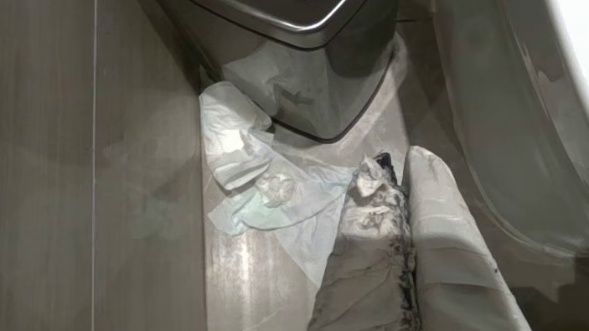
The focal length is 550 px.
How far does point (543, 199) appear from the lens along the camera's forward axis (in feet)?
1.998

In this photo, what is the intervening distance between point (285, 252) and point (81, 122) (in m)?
0.324

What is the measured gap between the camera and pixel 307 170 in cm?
71.1

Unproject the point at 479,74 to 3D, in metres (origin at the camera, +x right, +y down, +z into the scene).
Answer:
(0.219, -0.107, 0.640)

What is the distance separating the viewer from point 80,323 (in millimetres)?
410

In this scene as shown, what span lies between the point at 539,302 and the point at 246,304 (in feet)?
1.183

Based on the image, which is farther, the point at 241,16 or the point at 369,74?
the point at 369,74

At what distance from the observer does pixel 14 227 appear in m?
0.353

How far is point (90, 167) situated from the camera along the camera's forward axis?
45.5 centimetres

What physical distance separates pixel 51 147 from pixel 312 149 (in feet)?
1.246

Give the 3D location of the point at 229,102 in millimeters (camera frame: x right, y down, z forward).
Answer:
(-80, -78, 708)

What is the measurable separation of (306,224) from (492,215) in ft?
0.777

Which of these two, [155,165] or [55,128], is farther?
[155,165]

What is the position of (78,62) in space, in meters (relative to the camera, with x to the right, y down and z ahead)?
(-0.167, -0.080, 0.453)

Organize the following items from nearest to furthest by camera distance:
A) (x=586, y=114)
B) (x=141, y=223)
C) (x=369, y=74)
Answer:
(x=586, y=114) < (x=141, y=223) < (x=369, y=74)

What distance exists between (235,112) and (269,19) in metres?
0.277

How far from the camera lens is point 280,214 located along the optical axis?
70.4 cm

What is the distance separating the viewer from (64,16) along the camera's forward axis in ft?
1.446

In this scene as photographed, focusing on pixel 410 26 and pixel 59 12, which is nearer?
pixel 59 12

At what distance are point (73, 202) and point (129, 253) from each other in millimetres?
93

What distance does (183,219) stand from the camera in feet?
2.124

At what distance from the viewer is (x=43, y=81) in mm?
402

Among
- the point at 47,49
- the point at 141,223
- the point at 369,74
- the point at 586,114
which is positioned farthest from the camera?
the point at 369,74
